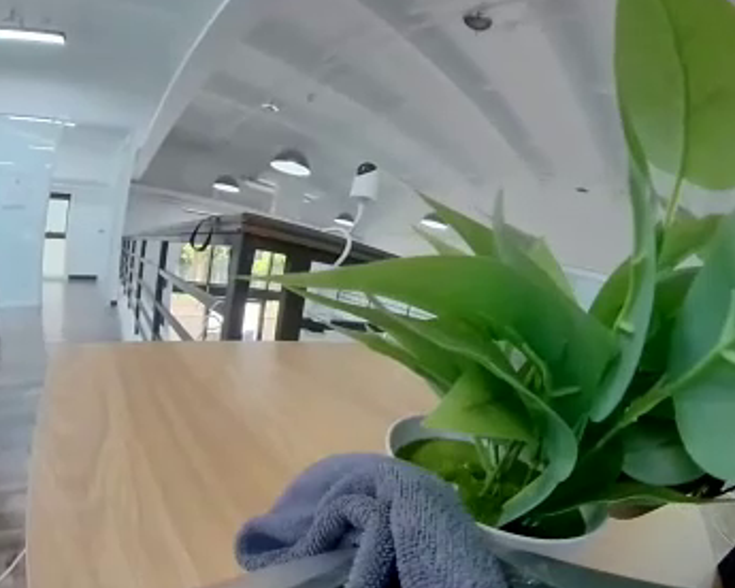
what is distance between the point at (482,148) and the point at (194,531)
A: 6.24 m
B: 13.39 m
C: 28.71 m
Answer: A
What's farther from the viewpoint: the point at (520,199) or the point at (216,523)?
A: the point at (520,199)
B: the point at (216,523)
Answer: A
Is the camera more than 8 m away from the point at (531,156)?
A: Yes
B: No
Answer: B
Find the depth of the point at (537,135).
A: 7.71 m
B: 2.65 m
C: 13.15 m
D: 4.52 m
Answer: D
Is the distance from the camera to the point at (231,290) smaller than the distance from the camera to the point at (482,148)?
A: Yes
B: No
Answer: A
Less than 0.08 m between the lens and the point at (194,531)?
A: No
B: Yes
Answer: A
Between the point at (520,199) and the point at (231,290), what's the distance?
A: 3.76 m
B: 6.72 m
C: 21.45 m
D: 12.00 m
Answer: B
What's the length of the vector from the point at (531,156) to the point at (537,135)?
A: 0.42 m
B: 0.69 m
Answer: B
